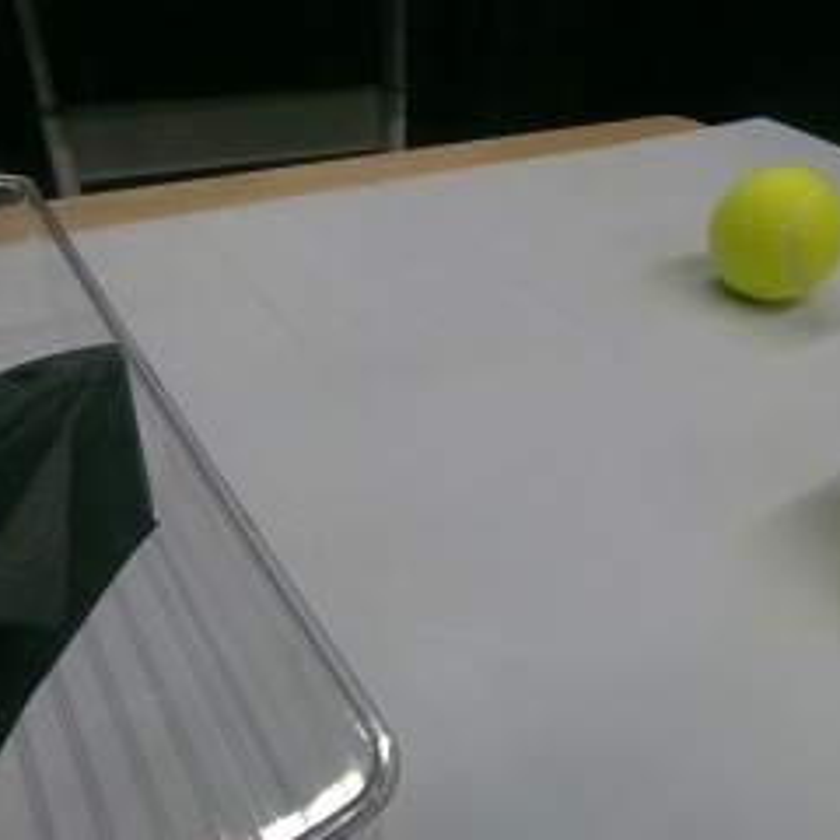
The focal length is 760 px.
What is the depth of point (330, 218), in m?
0.433
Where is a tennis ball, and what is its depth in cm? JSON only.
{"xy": [778, 222], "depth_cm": 35.5}
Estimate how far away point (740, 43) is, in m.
1.061
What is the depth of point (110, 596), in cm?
21.1
